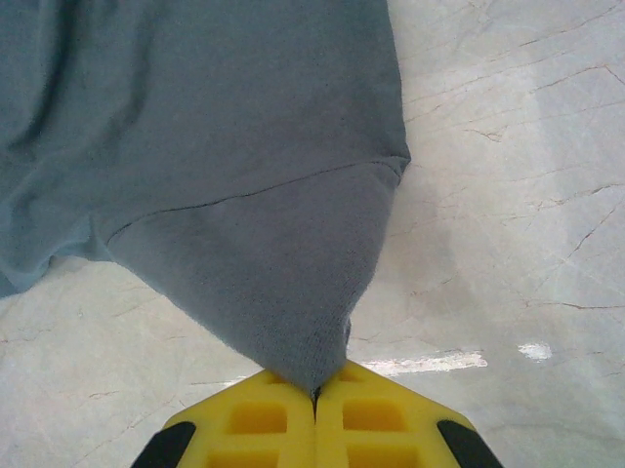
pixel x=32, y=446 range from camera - 339 mm
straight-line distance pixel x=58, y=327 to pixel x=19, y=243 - 76 mm
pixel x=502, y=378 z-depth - 234 mm
